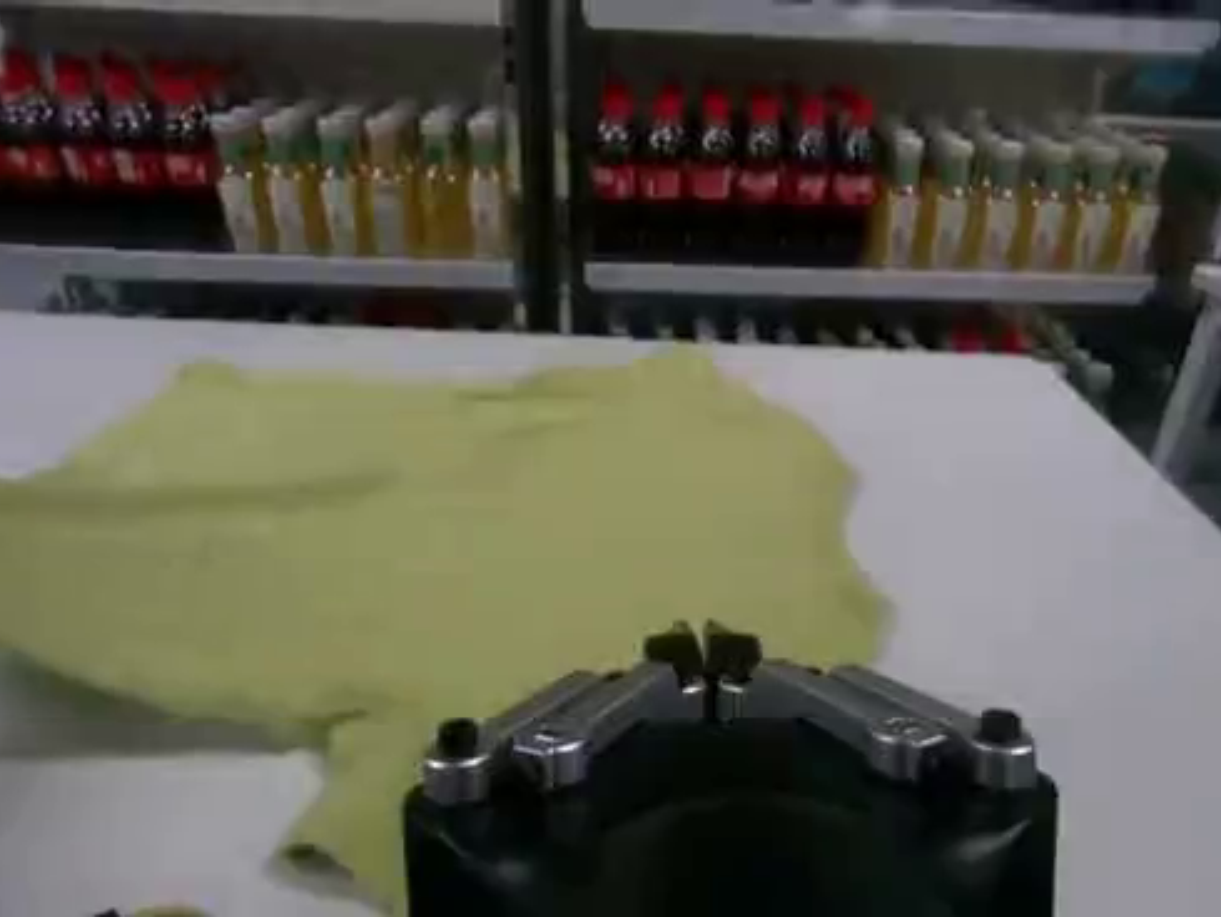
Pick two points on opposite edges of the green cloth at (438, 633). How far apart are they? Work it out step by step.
True size ~ 40.1 cm
Endpoints: (5, 647), (877, 619)
Size in the image = sqrt((877 - 5)**2 + (647 - 619)**2) = 872 px
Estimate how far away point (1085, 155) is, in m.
1.213
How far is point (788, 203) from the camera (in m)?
1.230
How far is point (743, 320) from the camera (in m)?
1.442
